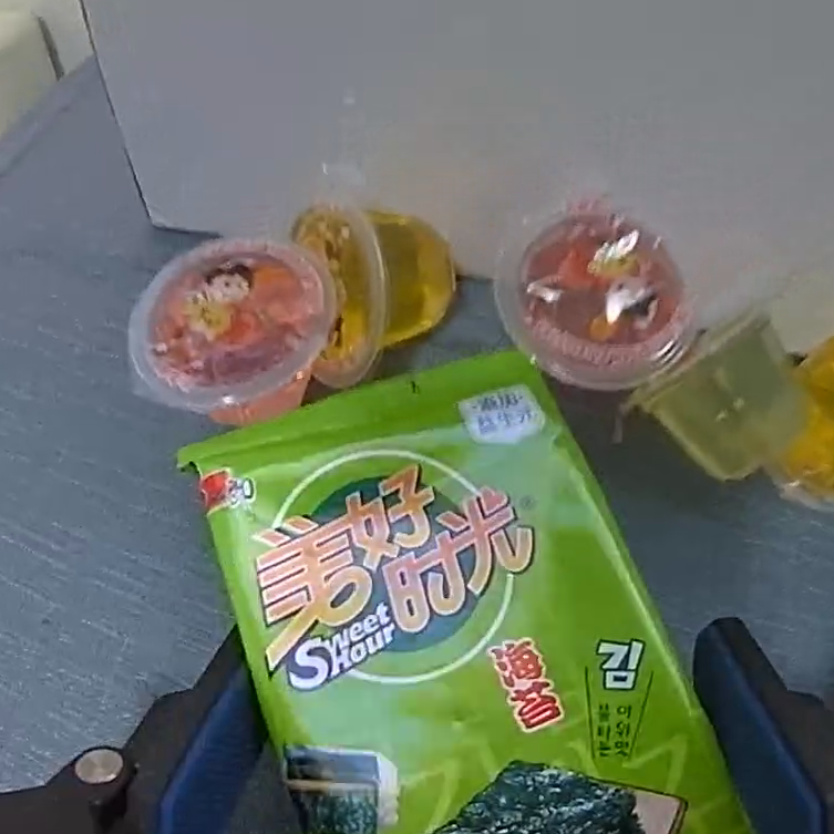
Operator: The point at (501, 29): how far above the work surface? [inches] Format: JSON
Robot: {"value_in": 3.1}
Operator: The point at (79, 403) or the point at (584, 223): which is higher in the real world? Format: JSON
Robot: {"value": "point at (584, 223)"}
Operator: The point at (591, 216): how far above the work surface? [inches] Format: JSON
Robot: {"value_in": 1.4}
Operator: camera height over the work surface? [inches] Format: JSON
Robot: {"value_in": 5.6}
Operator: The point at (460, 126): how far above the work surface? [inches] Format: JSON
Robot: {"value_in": 2.0}
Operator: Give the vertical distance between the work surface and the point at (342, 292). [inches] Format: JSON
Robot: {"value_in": 1.1}
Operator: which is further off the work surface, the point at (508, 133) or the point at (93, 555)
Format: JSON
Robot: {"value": "point at (508, 133)"}
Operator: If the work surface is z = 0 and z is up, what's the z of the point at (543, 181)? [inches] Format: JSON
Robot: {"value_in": 1.6}
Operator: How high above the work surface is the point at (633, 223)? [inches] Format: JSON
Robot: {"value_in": 1.4}
